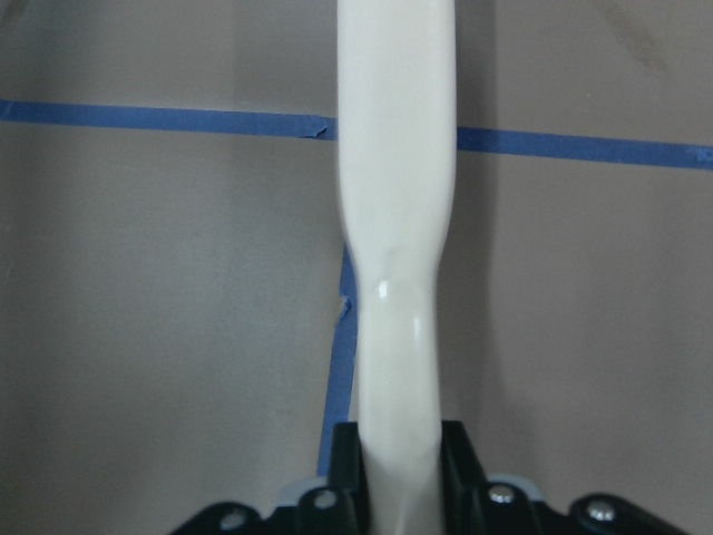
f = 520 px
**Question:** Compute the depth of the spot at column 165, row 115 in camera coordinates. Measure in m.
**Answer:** 0.232

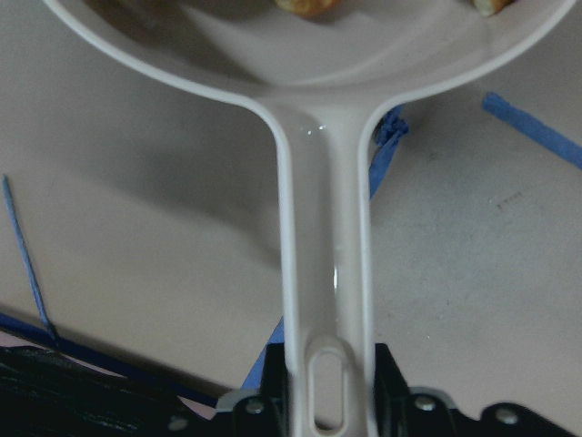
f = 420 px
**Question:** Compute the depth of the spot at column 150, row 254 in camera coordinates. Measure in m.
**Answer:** 0.242

